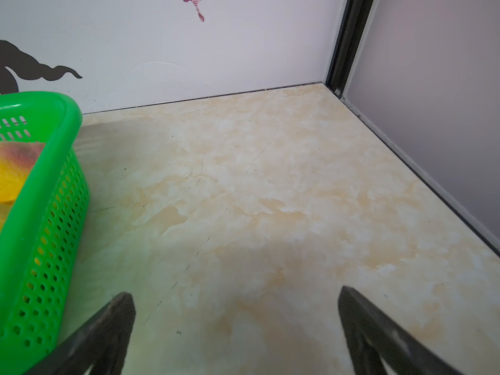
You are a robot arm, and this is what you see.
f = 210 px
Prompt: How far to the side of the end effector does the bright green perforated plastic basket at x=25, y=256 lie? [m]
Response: 0.120 m left.

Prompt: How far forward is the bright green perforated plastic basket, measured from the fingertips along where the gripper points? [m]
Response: 0.026 m.

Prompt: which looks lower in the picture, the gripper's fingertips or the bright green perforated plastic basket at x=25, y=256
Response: The gripper's fingertips.

